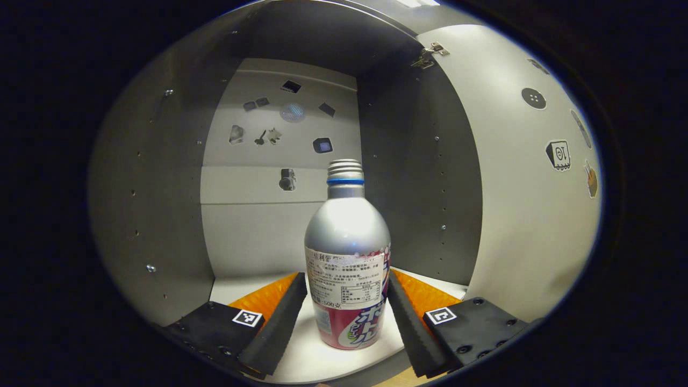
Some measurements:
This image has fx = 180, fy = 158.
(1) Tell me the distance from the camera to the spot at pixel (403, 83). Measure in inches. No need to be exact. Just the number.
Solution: 11
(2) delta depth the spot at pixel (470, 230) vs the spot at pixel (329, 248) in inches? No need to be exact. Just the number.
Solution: 4
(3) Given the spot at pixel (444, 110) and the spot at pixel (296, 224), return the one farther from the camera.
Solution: spot at pixel (296, 224)
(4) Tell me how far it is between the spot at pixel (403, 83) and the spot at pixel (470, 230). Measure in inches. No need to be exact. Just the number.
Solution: 14
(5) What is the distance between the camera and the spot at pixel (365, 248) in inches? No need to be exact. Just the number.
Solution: 4
